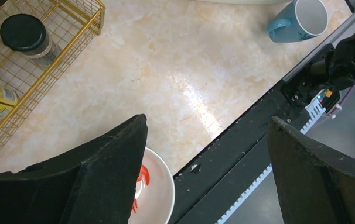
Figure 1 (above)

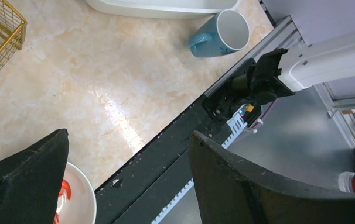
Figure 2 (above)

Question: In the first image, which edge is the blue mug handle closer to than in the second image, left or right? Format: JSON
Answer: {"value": "right"}

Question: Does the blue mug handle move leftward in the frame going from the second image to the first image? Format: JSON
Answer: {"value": "no"}

